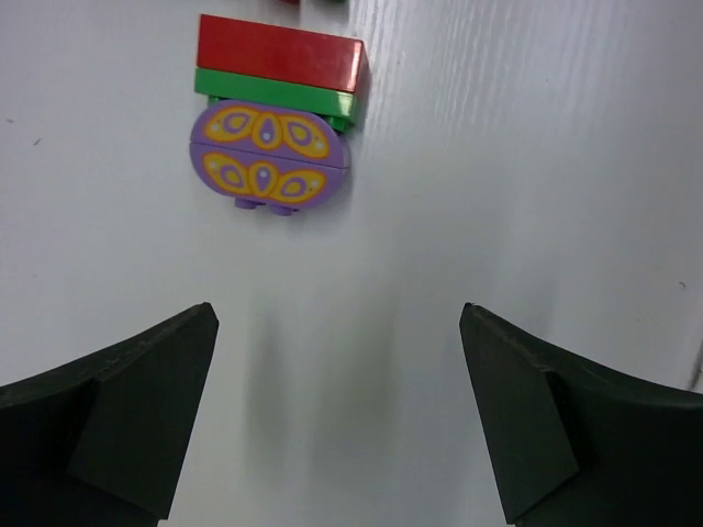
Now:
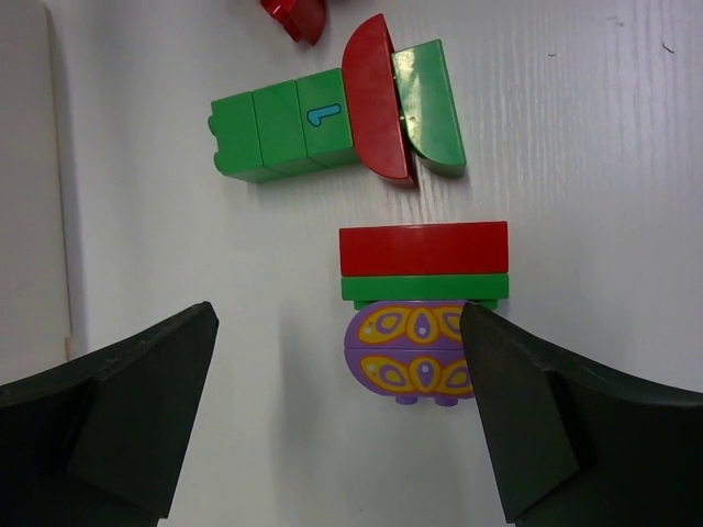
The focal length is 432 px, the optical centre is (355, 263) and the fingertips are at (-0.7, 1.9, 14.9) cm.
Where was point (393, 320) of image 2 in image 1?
[240, 120]
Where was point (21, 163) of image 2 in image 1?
out of view
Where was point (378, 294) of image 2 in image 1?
[230, 92]
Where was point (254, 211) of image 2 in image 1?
out of view
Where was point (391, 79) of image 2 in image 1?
out of view
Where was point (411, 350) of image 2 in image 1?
[253, 154]
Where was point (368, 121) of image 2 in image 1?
out of view
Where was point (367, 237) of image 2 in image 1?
[227, 29]
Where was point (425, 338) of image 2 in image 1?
[268, 144]
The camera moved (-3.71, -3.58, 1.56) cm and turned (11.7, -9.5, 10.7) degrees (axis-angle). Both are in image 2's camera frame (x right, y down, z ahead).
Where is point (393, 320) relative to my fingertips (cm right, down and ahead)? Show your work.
Same point in image 1: (240, 120)
Lens distortion: small
With the camera's turn undone = (240, 120) rotated by (-11.7, 9.5, -10.7) degrees = (302, 231)
Shift in x = 302 − 393 = -91 px
Pixels from centre = 302 − 355 = -53 px
Depth = (focal length × move right − pixels from centre × move ahead) ÷ shift = (432 × (-3.71) − (-53) × 1.56) ÷ (-91) = (-1602.72 − (-82.68)) ÷ (-91) = -1520.04 ÷ (-91) = 16.7 cm
Right of the camera = (x − centre x) × depth ÷ focal length = (393 − 355) × 16.7 ÷ 432 = 1.5 cm
Down from the camera = (y − centre y) × depth ÷ focal length = (320 − 263) × 16.7 ÷ 432 = 2.2 cm
From the fingertips = (right, down, depth) − fingertips = (1.5, 2.2, 16.7) − (-0.7, 1.9, 14.9) = (2.2, 0.3, 1.8) cm
Between the fingers? maybe
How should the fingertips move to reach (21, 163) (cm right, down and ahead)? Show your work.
Same point in image 1: out of view, so can't triangulate
Depth ≈ 21.0 cm
Right of the camera ≈ -16.5 cm
Down from the camera ≈ -5.0 cm
From the fingertips = (right, down, depth) − fingertips = (-16.5, -5.0, 21.0) − (-0.7, 1.9, 14.9) = (-15.8, -6.9, 6.1) cm
Between the fingers? no
